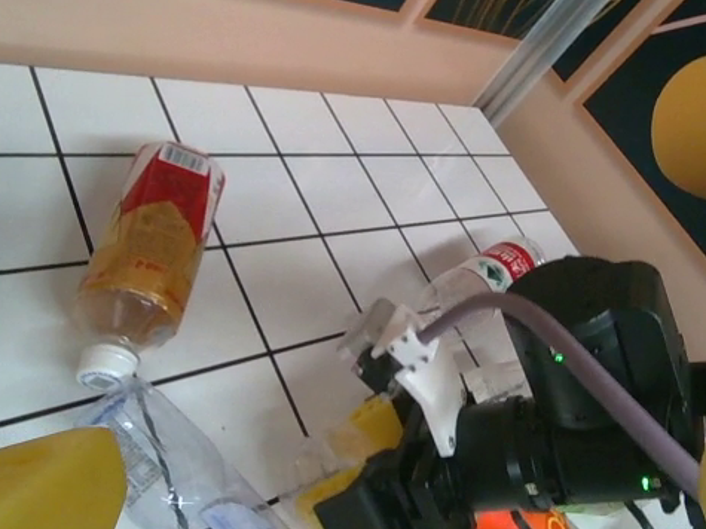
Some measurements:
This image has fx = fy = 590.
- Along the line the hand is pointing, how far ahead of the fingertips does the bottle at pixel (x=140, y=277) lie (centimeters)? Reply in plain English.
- In the gripper's forward direction, the gap from the tips to the bottle at pixel (x=140, y=277) measures 24.1 cm.
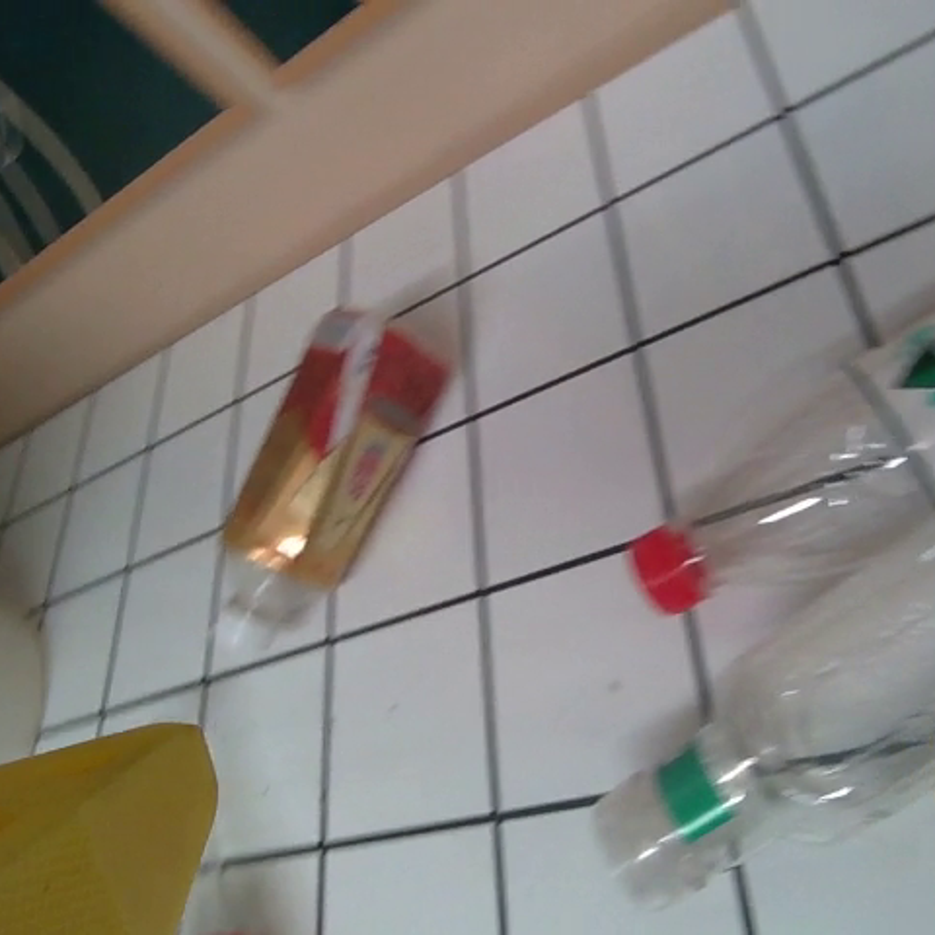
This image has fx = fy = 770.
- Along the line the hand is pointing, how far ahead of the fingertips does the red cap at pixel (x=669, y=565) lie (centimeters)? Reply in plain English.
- In the gripper's forward direction, the gap from the tips to the red cap at pixel (x=669, y=565) measures 16.3 cm.
